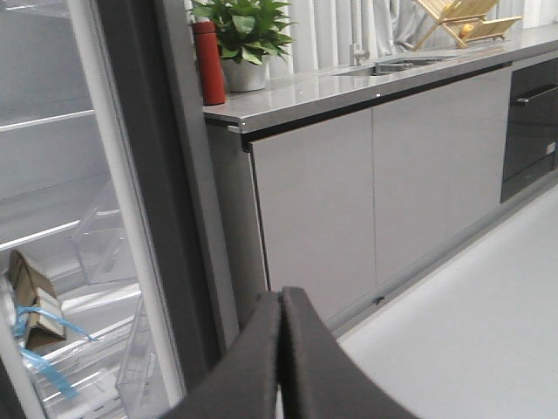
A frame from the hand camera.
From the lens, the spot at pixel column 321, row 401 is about 2.6 in away.
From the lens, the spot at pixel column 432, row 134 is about 68.9 in away.
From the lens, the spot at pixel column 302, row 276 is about 52.6 in away.
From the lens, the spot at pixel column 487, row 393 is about 39.5 in away.
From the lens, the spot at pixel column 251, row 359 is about 3.1 in away.
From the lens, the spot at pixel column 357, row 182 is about 57.8 in away.
